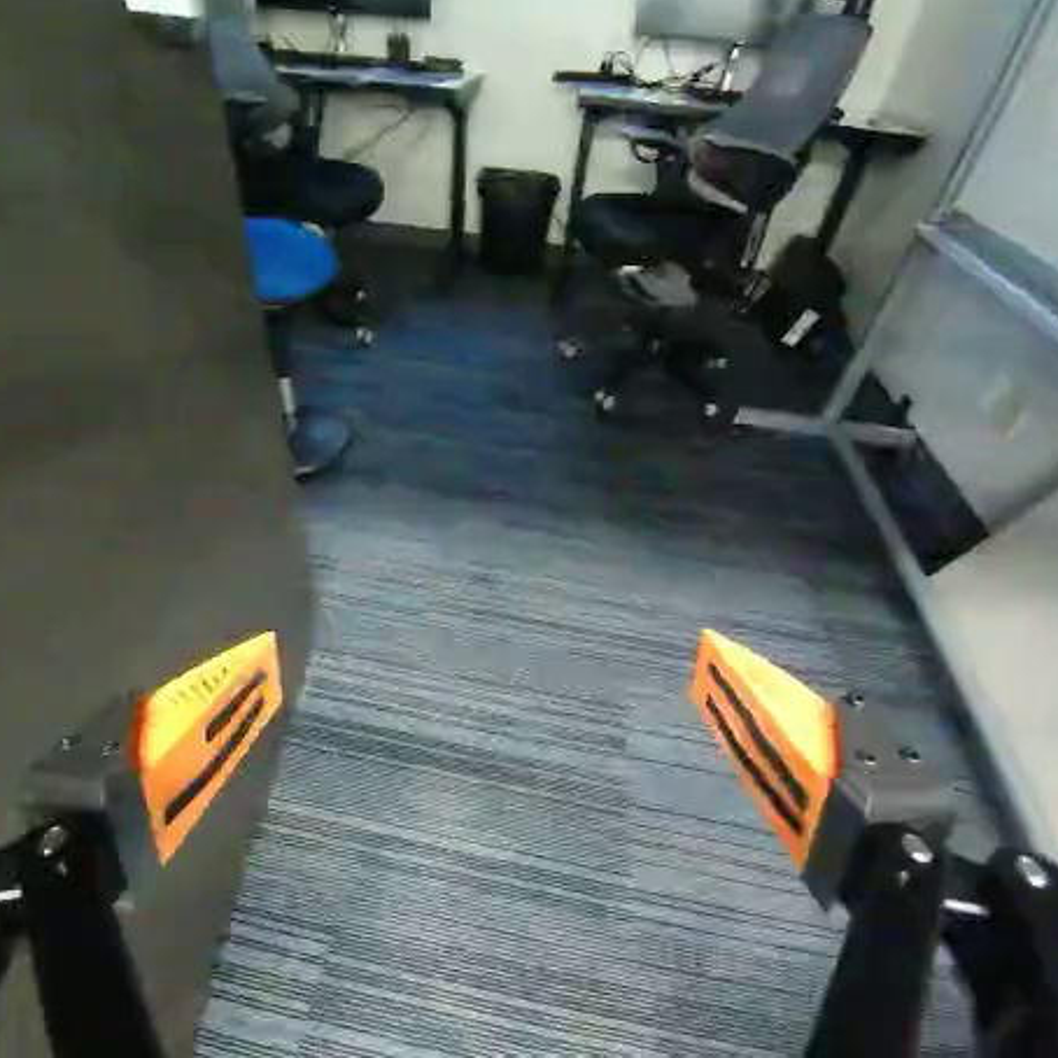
### Before I do anything, I need to know how wide the black bin at [518, 196] is. Report lengths in m.
I'd say 0.31 meters.

### In this picture, how far from the camera is the black bin at [518, 196], in m?
Roughly 2.51 meters.

